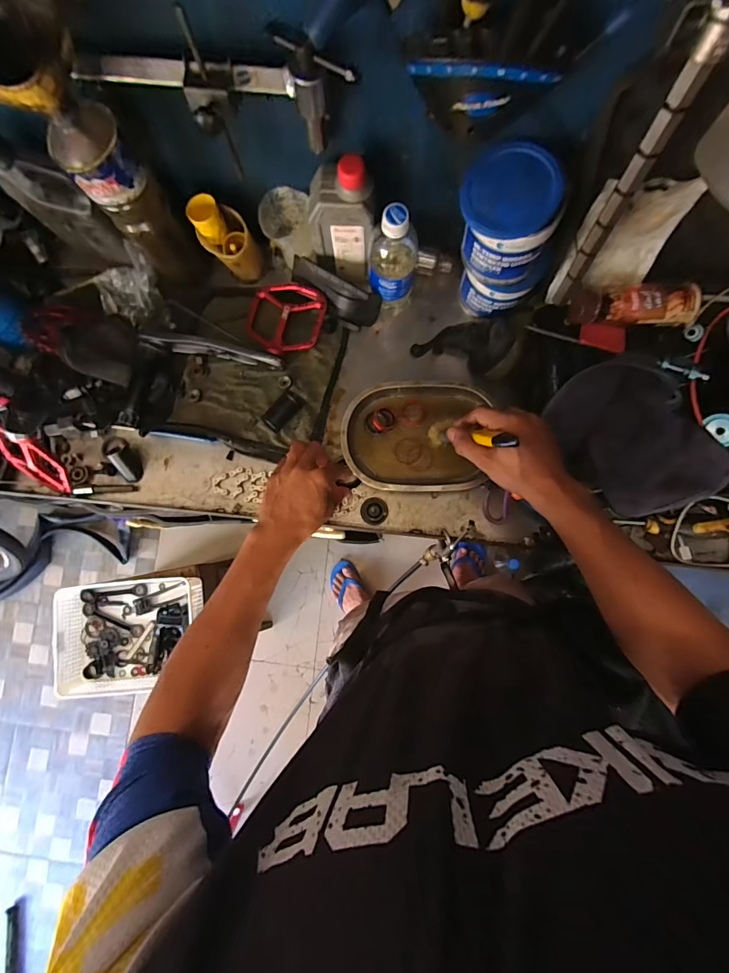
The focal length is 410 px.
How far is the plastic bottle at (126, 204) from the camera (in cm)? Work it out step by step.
Edge pixels: (60, 109), (197, 282)
True span ≈ 27.2 cm
Span in the image = √((197 − 60)² + (282 − 109)²) = 221 px
Distance from the camera = focal length × true span / span in the image = 410 × 27.2 / 221 = 50.5 cm
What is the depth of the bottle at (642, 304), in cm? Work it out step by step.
Edge pixels: (567, 304), (702, 304)
True span ≈ 16.8 cm
Span in the image = 702 − 567 = 135 px
Distance from the camera = focal length × true span / span in the image = 410 × 16.8 / 135 = 51.0 cm
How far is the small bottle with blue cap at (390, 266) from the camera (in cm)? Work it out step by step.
Edge pixels: (405, 205), (383, 309)
True span ≈ 14.0 cm
Span in the image = √((405 − 383)² + (309 − 205)²) = 106 px
Distance from the camera = focal length × true span / span in the image = 410 × 14.0 / 106 = 54.2 cm
